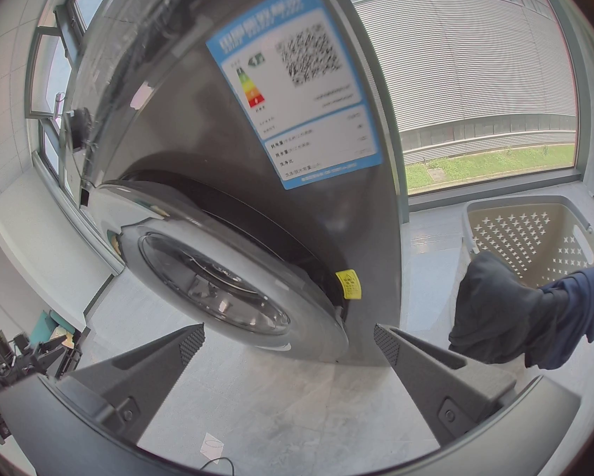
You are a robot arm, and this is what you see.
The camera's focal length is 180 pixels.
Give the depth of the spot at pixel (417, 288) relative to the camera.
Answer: Its depth is about 59.9 centimeters.
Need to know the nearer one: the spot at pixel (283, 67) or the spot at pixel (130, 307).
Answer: That would be the spot at pixel (283, 67).
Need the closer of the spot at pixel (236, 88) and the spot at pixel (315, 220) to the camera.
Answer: The spot at pixel (236, 88) is nearer the lens.
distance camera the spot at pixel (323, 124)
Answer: That's 9.2 centimeters.
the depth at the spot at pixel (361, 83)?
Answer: I'd estimate 7.3 centimeters.
